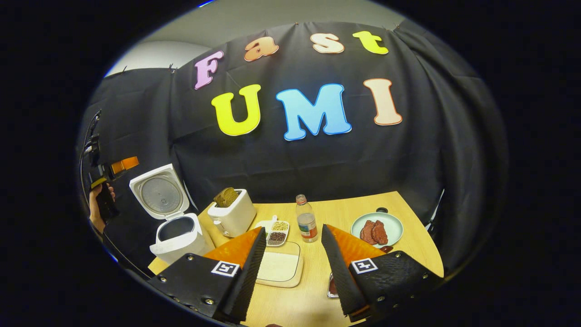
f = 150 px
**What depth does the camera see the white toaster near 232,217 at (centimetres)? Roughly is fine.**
49 cm

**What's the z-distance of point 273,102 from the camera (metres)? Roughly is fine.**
0.69 m

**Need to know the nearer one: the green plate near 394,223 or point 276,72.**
the green plate near 394,223

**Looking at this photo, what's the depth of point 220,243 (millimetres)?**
480 mm

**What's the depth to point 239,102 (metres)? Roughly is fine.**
0.70 m

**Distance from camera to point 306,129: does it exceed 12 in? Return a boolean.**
true

